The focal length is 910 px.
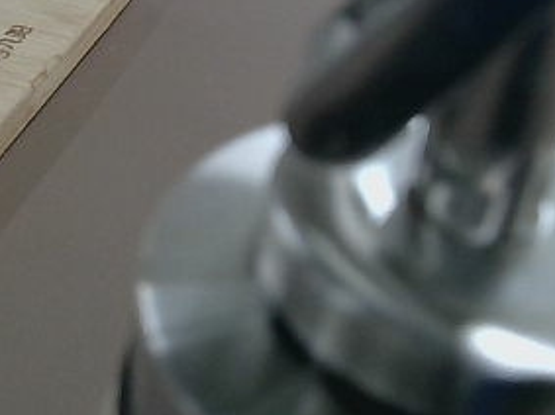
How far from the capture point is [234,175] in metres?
0.156

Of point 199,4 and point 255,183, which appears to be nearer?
point 255,183

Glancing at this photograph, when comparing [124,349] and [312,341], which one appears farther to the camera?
[124,349]

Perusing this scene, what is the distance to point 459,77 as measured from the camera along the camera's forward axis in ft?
0.351

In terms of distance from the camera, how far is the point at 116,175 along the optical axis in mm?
338

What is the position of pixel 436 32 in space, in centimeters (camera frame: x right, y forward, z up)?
(1.8, 10.5, 2.0)

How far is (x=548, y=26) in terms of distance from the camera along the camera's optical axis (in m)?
0.105

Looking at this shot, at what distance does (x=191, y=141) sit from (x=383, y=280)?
24.7 cm

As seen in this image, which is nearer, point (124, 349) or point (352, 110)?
point (352, 110)

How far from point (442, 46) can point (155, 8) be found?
0.358 meters

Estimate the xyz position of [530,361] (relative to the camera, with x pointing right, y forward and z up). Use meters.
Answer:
(0.031, 0.117, -0.019)

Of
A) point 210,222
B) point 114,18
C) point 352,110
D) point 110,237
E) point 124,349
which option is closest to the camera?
point 352,110

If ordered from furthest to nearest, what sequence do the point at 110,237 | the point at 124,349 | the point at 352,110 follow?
the point at 110,237, the point at 124,349, the point at 352,110

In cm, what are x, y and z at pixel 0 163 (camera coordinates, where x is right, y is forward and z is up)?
(-10.5, 33.5, 1.7)

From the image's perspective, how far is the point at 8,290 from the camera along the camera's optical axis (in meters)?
0.285

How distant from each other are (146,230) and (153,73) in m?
0.107

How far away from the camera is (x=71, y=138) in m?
0.353

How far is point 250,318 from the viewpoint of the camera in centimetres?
13.2

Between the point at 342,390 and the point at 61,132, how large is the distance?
25.4cm

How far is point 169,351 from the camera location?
0.129 meters

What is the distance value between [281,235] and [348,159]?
1.6 cm

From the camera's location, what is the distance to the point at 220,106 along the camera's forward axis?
0.384 metres

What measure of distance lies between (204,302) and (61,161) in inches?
8.65
